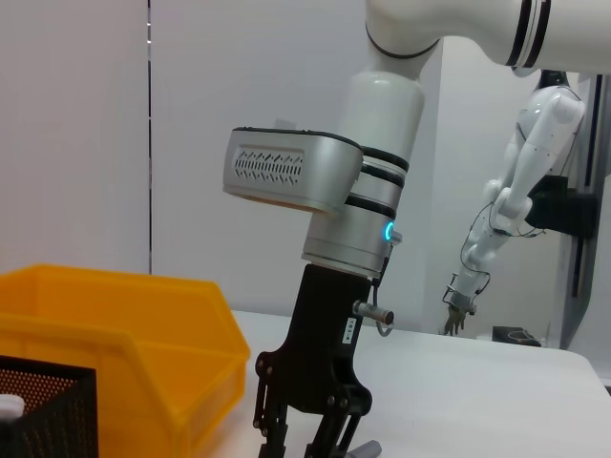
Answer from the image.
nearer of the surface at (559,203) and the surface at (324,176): the surface at (324,176)
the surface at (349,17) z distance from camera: 0.755m
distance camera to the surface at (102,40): 0.798m
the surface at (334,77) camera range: 0.773m
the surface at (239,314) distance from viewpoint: 0.824m
